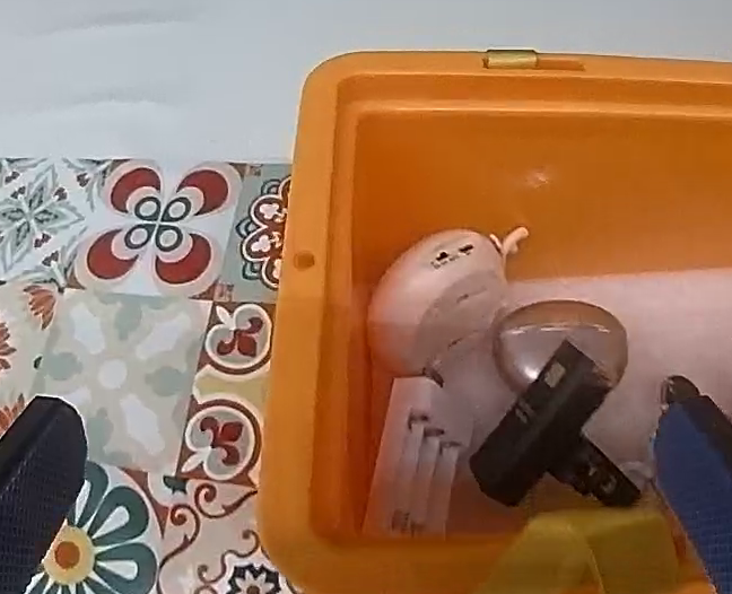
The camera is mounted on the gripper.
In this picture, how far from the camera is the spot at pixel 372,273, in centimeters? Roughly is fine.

around 29 centimeters

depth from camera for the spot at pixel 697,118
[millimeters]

around 254 millimeters

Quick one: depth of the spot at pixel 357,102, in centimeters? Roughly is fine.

around 26 centimeters

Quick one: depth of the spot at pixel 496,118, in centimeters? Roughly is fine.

around 26 centimeters

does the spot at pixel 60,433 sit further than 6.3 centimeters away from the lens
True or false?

true

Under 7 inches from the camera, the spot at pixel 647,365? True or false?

false

